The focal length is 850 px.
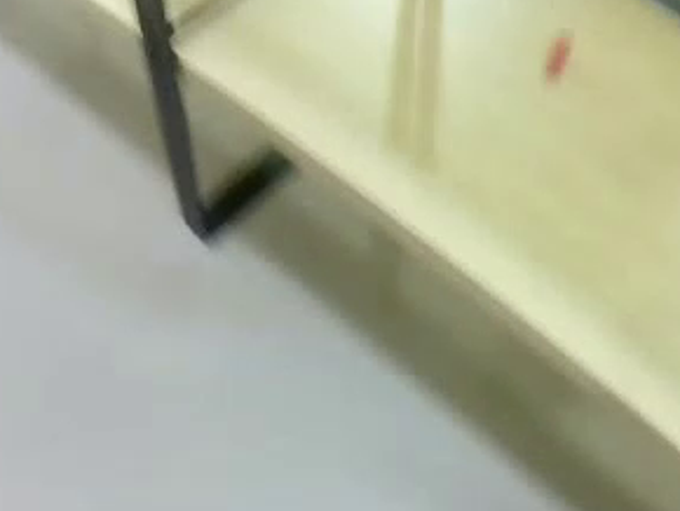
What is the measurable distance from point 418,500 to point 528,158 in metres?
0.20

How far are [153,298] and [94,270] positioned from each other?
0.142ft

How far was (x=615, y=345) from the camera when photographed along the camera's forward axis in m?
0.32

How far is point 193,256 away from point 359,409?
0.14 meters

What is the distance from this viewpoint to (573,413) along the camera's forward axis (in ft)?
1.55

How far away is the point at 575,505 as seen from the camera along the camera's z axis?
447 millimetres

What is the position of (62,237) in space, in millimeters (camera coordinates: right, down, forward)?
(-175, -14, 517)

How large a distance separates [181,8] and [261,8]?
0.125 ft

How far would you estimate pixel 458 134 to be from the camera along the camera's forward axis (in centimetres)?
36.0

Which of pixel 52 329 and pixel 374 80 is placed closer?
pixel 374 80

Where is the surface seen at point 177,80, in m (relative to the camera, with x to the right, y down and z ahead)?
(-0.077, -0.084, 0.394)

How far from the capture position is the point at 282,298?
50.1cm

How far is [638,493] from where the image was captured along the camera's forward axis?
0.45 m

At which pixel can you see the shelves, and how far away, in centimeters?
(599, 139), 36.5 centimeters

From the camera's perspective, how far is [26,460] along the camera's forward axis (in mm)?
447

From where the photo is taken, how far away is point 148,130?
559 mm

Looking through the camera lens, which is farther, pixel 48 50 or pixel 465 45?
pixel 48 50

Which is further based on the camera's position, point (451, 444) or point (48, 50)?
point (48, 50)
